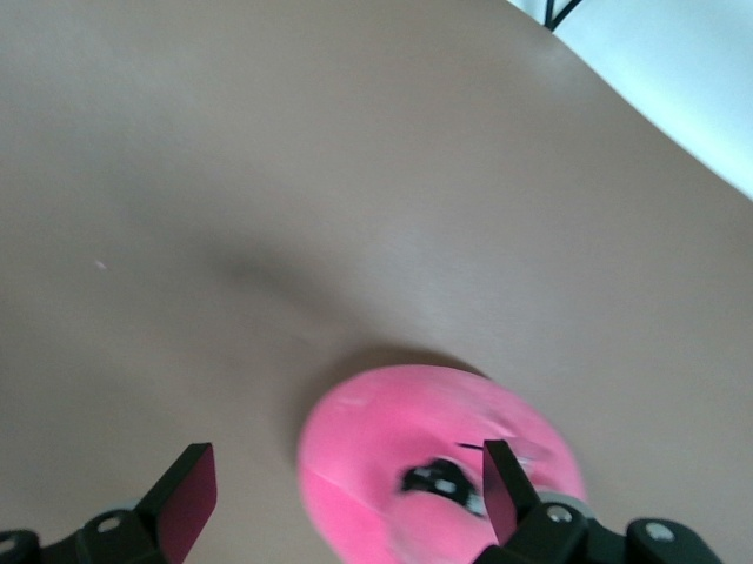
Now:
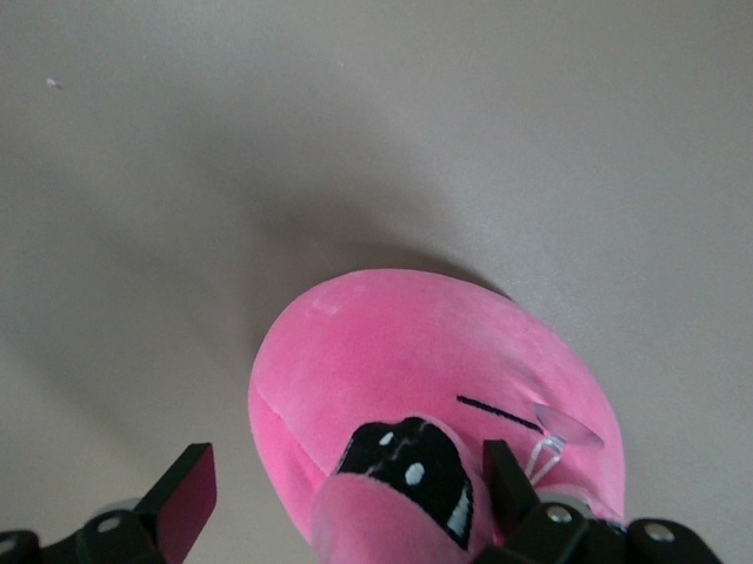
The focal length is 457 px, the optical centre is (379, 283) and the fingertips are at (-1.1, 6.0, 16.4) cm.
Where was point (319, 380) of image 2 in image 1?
[362, 451]
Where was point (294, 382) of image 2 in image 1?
[344, 458]
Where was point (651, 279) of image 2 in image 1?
[575, 345]
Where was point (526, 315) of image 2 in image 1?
[490, 383]
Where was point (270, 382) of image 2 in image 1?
[323, 463]
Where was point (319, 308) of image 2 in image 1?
[347, 402]
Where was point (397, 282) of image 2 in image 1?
[397, 375]
